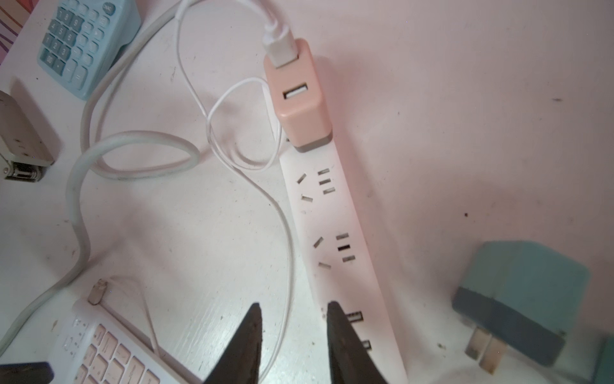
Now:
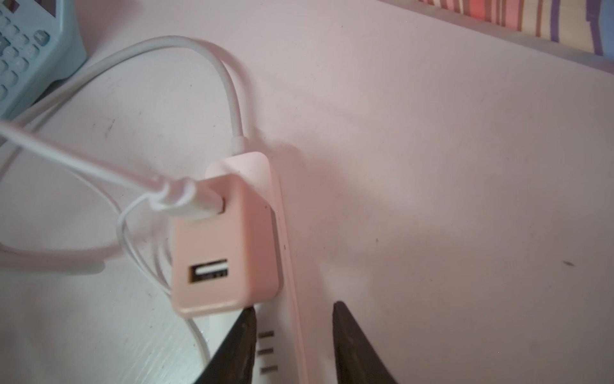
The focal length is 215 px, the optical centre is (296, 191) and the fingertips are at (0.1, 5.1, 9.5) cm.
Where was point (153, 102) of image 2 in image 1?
[203, 47]
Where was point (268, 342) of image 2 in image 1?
[329, 172]
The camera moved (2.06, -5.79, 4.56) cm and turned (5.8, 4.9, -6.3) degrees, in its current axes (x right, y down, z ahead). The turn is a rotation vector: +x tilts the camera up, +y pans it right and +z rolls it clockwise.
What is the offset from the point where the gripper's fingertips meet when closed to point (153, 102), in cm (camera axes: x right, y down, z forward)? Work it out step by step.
Match in image 1: (203, 47)
Lens distortion: small
Corrected for the turn = (203, 47) rotated by (-5.8, -4.9, 6.3) degrees = (202, 62)
Shift in x = 202 - 153 = 49 px
Pixels from centre = 202 - 296 = -94 px
Depth = (focal length × move right - pixels from centre × move ahead) / shift = (215 × 2.06 - (-94) × 4.56) / 49 = (442.9 - (-428.64)) / 49 = 871.54 / 49 = 17.8 cm
Right of the camera ≈ -11.9 cm
Down from the camera ≈ -6.9 cm
From the fingertips = (right, down, depth) - fingertips = (-11.9, -6.9, 17.8) - (0.1, 5.1, 9.5) = (-12.0, -12.0, 8.3) cm
Between the fingers? no
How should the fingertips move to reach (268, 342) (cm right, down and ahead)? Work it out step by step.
Match in image 1: (329, 172)
Lens distortion: small, but non-square pixels can throw off triangulation
Depth ≈ 9.4 cm
Right of the camera ≈ -1.2 cm
Down from the camera ≈ 6.2 cm
From the fingertips = (right, down, depth) - fingertips = (-1.2, 6.2, 9.4) - (0.1, 5.1, 9.5) = (-1.3, 1.1, -0.1) cm
Between the fingers? yes
